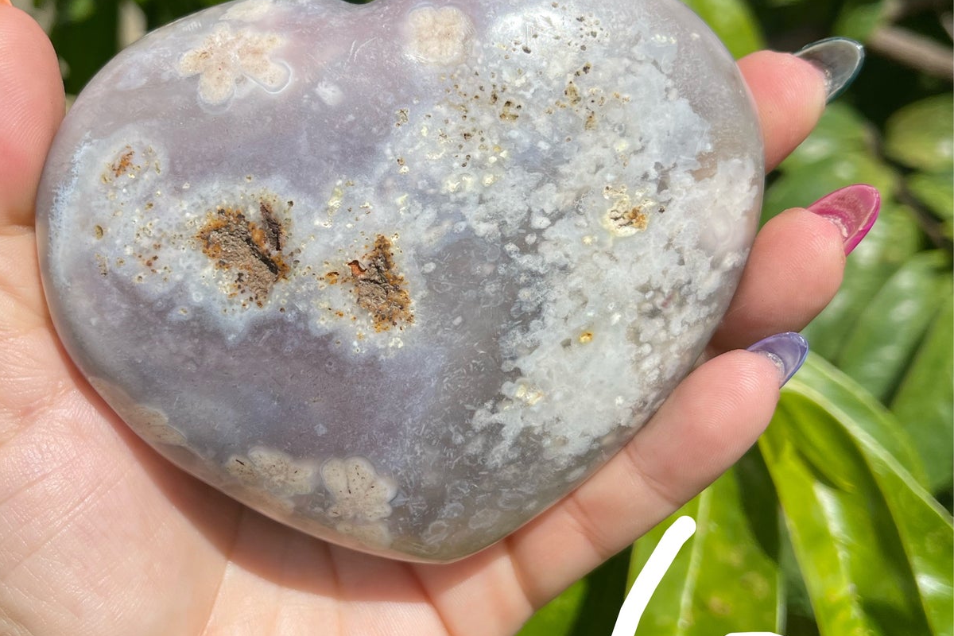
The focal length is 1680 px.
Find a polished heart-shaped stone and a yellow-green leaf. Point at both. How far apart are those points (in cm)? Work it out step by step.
Polished heart-shaped stone: at (405, 240), depth ≈ 26.7 cm
Yellow-green leaf: at (871, 581), depth ≈ 28.5 cm
Difference in the image plane ≈ 9.8 cm
Depth difference = 28.5 − 26.7 = 1.8 cm
Total distance = √(difference in the image plane² + depth difference²) = √(9.8² + 1.8²) = 10.0 cm
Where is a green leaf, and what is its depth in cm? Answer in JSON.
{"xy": [685, 631], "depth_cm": 28.7}
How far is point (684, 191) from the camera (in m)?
0.271
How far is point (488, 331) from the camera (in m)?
0.271
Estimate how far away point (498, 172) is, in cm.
26.7
